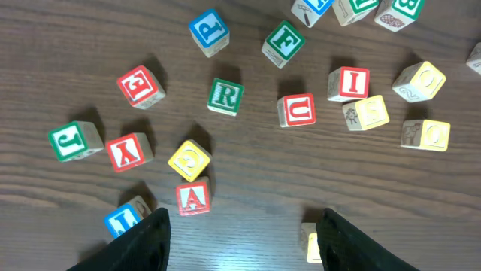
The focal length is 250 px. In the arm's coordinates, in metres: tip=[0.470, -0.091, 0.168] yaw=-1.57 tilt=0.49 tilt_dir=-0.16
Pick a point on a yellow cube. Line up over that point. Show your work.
Yellow cube: at (189, 160)
Where the gripper would land: (227, 170)
Gap right in the picture ≈ -0.037 m
Gap up in the picture ≈ 0.013 m
Picture right, in the arm's axes = (cos(yaw), sin(yaw)) = (cos(-1.57), sin(-1.57)) = (0.001, -1.000)
Picture up, in the arm's axes = (-sin(yaw), cos(yaw)) = (1.000, 0.001)
Move = gap right × picture right + gap up × picture up = -0.037 × (0.001, -1.000) + 0.013 × (1.000, 0.001) = (0.013, 0.037) m
Target = tip + move = (0.470, -0.091) + (0.013, 0.037) = (0.483, -0.054) m
Distance to move = √(0.013² + 0.037²) = 0.039 m
Lined up before moving (within 0.02 m)? 0.039 ≥ 0.02, so no
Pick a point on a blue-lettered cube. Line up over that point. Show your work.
Blue-lettered cube: at (209, 29)
Where the gripper would land: (227, 170)
Gap right in the picture ≈ -0.020 m
Gap up in the picture ≈ 0.139 m
Picture right, in the arm's axes = (cos(yaw), sin(yaw)) = (cos(-1.57), sin(-1.57)) = (0.001, -1.000)
Picture up, in the arm's axes = (-sin(yaw), cos(yaw)) = (1.000, 0.001)
Move = gap right × picture right + gap up × picture up = -0.020 × (0.001, -1.000) + 0.139 × (1.000, 0.001) = (0.139, 0.020) m
Target = tip + move = (0.470, -0.091) + (0.139, 0.020) = (0.609, -0.071) m
Distance to move = √(0.139² + 0.020²) = 0.140 m
Lined up before moving (within 0.02 m)? 0.140 ≥ 0.02, so no
